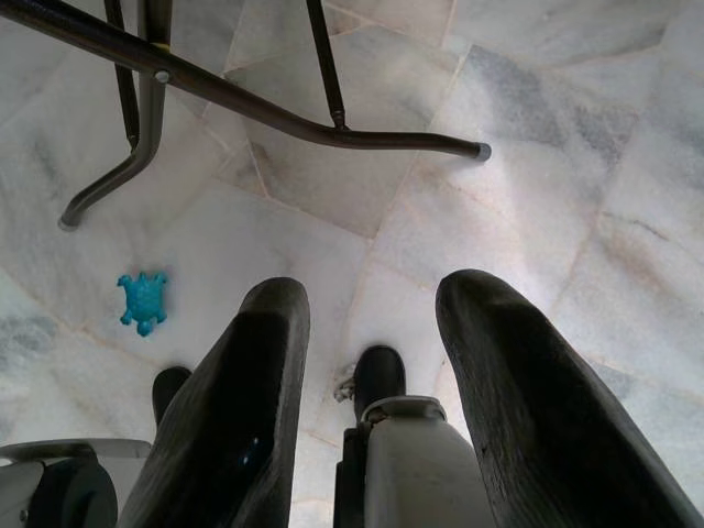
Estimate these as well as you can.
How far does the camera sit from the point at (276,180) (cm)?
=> 66.7cm
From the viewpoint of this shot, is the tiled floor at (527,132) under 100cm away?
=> yes
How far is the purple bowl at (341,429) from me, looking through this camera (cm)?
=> I can't spot any purple bowl.
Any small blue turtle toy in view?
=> yes
